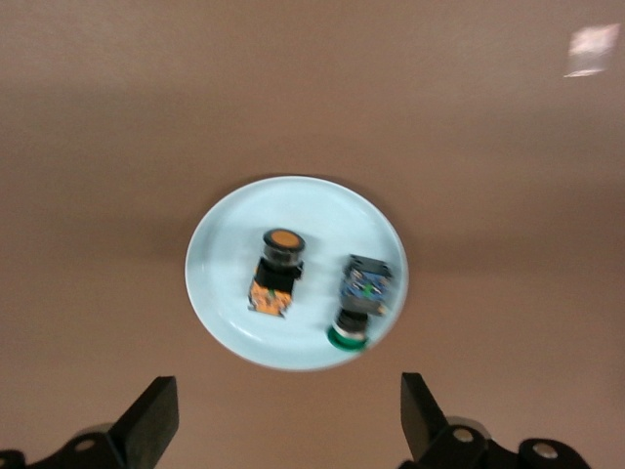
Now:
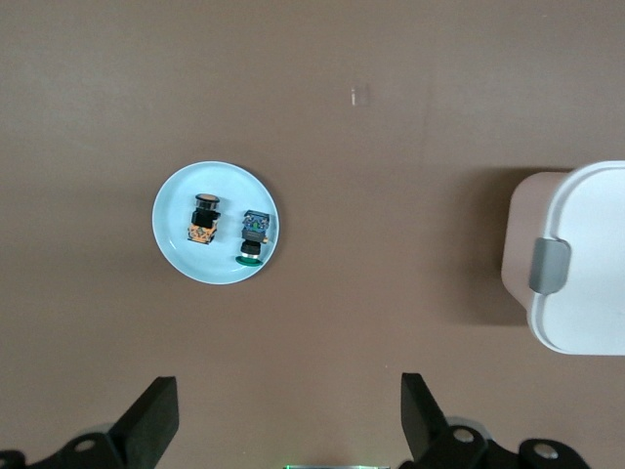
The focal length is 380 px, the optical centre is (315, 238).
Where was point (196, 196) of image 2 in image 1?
[265, 237]
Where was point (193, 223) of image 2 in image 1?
[259, 283]
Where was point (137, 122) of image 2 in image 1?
[152, 96]
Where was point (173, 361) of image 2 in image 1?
[217, 454]
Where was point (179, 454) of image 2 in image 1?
out of view
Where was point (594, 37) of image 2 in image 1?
out of view
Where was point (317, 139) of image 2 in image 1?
[492, 135]
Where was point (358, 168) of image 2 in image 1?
[555, 189]
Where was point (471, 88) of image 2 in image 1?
out of view
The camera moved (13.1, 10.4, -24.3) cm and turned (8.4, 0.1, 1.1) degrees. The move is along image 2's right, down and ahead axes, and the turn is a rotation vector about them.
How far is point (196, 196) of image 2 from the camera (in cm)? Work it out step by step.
Match in image 1: (265, 237)
Lens distortion: small
With the camera's turn undone = (265, 237) rotated by (-8.4, -0.1, -1.1) degrees = (264, 294)
Parallax in y = 294 − 196 = 98 px
Pixels from centre = 294 − 238 = 56 px
Depth = (focal length × move down − pixels from centre × move ahead) ÷ parallax = (380 × 10.4 − 56 × (-24.3)) ÷ 98 = (3952 − (-1360.8)) ÷ 98 = 5312.8 ÷ 98 = 54.2 cm
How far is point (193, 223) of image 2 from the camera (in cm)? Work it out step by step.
Match in image 1: (259, 283)
Lens distortion: small
With the camera's turn undone = (259, 283) rotated by (-8.4, -0.1, -1.1) degrees = (258, 342)
Parallax in y = 342 − 223 = 119 px
Pixels from centre = 342 − 238 = 104 px
Depth = (focal length × move down − pixels from centre × move ahead) ÷ parallax = (380 × 10.4 − 104 × (-24.3)) ÷ 119 = (3952 − (-2527.2)) ÷ 119 = 6479.2 ÷ 119 = 54.4 cm
